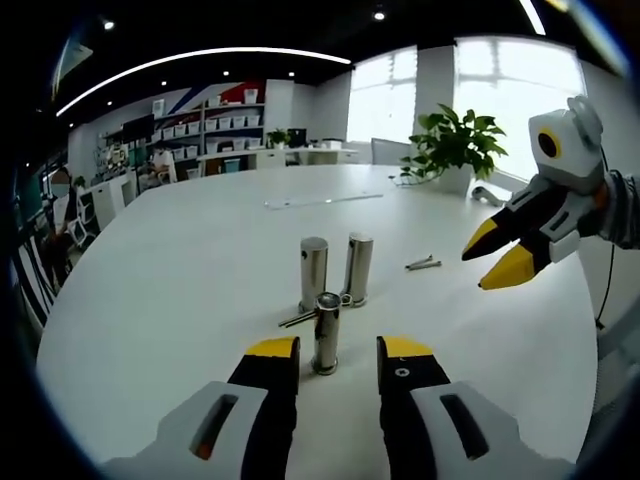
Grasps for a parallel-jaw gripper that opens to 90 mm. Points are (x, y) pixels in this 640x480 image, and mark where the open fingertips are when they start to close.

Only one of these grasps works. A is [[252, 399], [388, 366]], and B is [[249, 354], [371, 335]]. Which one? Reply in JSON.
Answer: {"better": "B", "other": "misses"}

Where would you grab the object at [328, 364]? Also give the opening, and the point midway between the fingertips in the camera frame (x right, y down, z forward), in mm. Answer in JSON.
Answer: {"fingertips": [[309, 305], [313, 382]], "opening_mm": 56, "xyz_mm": [-13, 53, 111]}

